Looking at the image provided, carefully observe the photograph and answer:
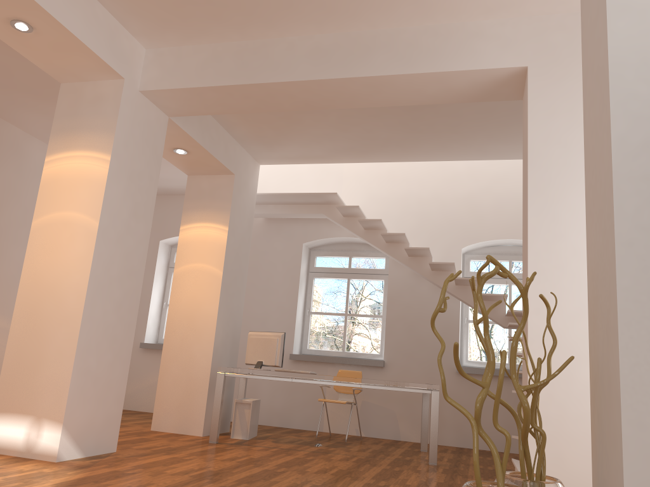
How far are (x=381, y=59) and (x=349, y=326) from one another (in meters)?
6.41

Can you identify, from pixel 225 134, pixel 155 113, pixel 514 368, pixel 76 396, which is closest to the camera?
pixel 514 368

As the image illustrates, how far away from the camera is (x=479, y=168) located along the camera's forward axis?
7944 millimetres

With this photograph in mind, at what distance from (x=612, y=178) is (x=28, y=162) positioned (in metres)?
7.31

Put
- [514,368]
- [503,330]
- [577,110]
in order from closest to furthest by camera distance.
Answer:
[514,368] → [577,110] → [503,330]

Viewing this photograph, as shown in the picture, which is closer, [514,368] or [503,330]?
[514,368]

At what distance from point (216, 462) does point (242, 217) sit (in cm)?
321

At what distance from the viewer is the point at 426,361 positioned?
24.6 feet

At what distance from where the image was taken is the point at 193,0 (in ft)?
13.8

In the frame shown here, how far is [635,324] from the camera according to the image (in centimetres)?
121

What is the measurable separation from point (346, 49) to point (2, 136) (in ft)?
15.1

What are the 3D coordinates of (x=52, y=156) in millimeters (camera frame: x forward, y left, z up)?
(4641, 2248, 720)

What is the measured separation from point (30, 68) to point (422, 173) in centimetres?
509

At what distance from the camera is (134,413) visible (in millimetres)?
8057

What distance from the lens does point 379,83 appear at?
14.4 ft

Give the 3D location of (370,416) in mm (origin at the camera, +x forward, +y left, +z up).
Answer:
(7513, -606, -2309)

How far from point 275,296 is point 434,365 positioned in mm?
2467

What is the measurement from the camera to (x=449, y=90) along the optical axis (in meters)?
4.39

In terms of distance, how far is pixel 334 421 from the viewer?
7.62m

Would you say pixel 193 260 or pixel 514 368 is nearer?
pixel 514 368

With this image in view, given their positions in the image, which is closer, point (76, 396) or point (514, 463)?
point (76, 396)

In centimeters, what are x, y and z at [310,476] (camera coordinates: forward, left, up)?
(424, 11, -176)

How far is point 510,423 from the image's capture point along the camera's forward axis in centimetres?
705
